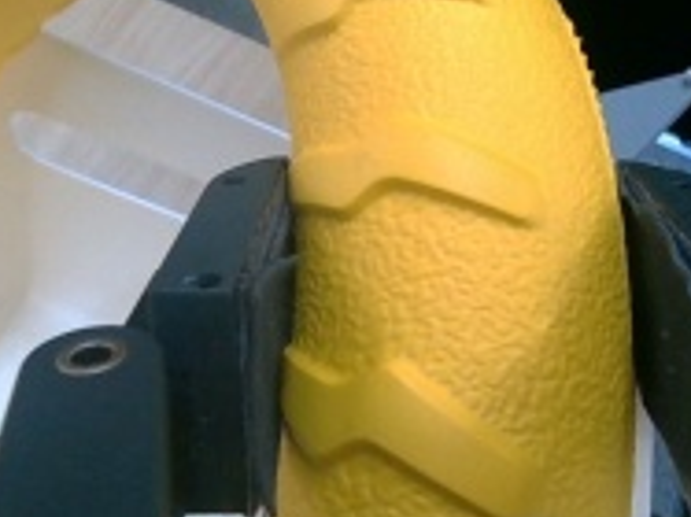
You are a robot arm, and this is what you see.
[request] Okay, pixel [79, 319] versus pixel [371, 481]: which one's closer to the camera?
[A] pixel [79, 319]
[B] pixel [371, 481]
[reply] [B]
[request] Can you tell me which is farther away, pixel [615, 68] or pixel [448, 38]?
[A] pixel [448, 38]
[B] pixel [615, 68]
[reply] [B]
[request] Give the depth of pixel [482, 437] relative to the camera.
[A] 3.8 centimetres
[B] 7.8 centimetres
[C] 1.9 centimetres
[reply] [B]
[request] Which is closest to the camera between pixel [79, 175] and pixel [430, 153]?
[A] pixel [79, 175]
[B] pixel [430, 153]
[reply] [B]
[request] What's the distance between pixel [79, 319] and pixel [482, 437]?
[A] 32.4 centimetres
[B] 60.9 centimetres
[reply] [A]
